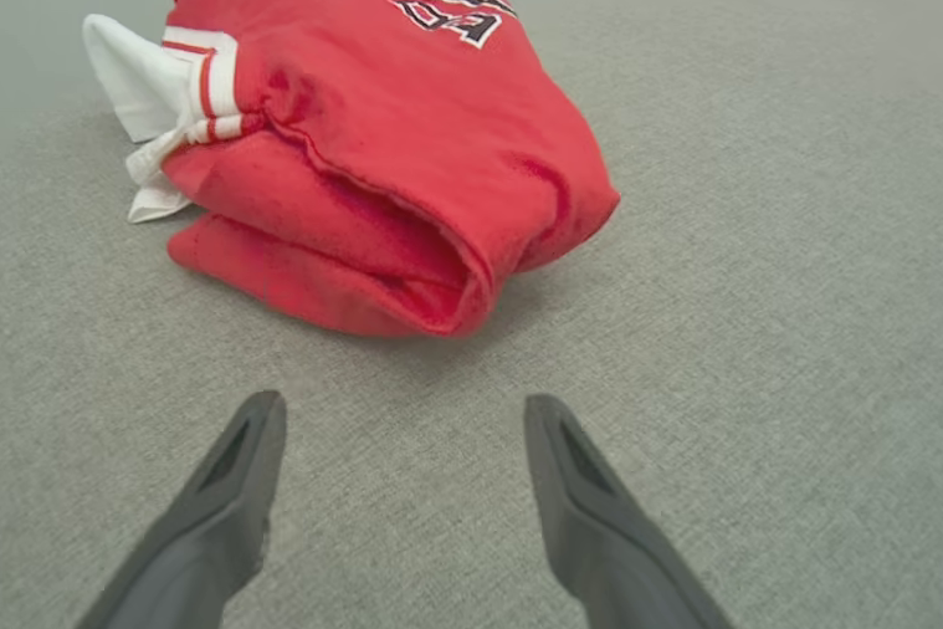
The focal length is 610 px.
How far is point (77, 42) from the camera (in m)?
0.586
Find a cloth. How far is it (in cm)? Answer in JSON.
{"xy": [352, 114], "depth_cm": 17.4}
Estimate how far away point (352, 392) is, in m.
0.174
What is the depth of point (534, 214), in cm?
15.2
